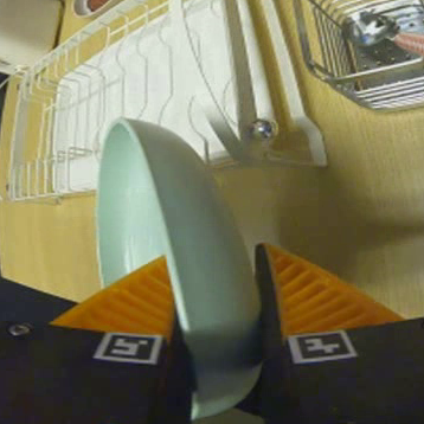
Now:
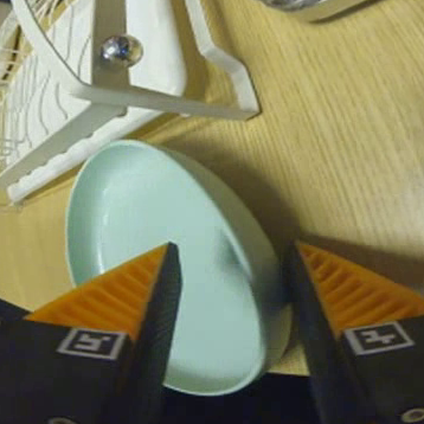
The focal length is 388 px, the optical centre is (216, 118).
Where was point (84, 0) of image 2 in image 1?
[158, 27]
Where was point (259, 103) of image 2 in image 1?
[328, 160]
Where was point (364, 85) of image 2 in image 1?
[401, 161]
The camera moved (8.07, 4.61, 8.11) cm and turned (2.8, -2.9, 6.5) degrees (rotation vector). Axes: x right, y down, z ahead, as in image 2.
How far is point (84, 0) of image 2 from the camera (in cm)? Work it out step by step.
In image 1: (158, 27)
Lens distortion: too large to triangulate
Depth ≈ 38.8 cm
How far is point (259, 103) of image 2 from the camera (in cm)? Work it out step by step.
In image 1: (328, 160)
Lens distortion: too large to triangulate
Depth ≈ 19.5 cm
